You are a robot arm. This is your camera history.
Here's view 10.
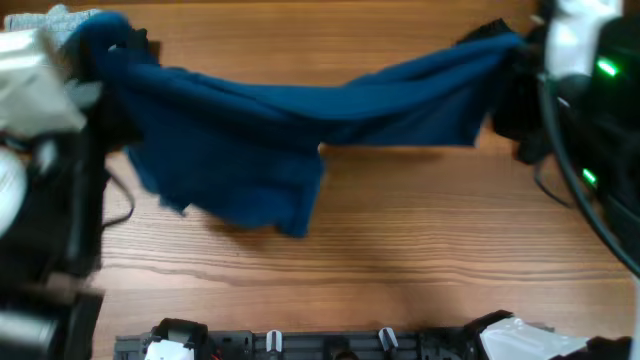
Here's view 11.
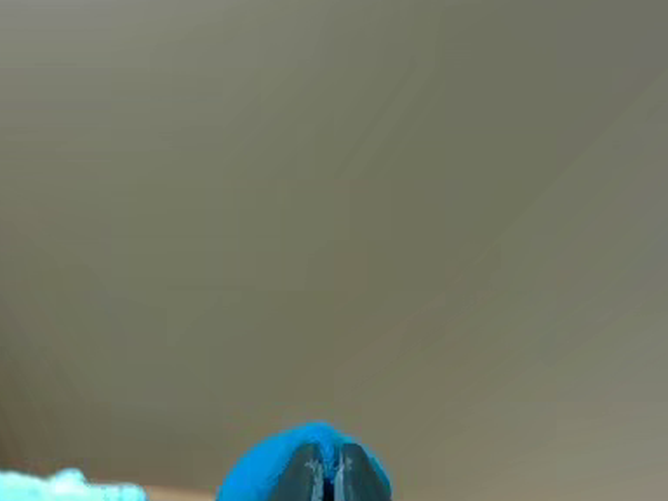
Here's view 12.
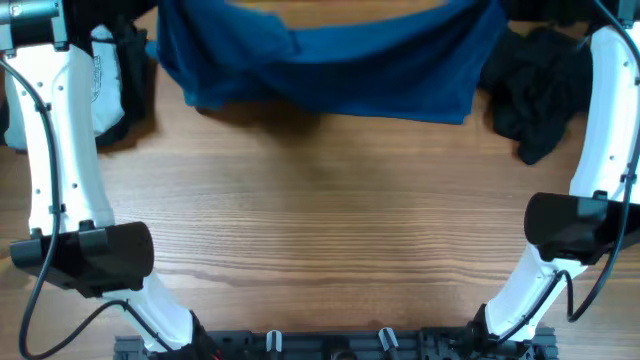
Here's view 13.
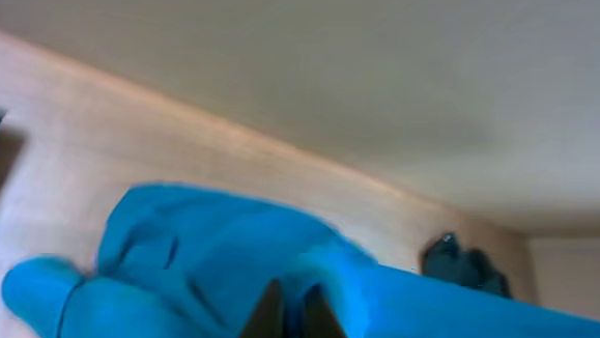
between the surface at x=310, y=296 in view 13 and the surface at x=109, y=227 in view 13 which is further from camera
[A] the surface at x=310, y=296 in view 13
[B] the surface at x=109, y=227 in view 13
[B]
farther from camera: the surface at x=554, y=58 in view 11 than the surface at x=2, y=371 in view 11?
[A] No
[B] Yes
[A]
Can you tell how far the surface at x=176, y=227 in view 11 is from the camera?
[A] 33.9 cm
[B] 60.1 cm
[B]
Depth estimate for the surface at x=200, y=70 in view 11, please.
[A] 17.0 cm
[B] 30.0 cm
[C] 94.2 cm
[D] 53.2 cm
[D]
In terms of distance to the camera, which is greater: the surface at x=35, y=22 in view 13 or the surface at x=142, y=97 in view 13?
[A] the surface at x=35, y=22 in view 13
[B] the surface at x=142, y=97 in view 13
[B]
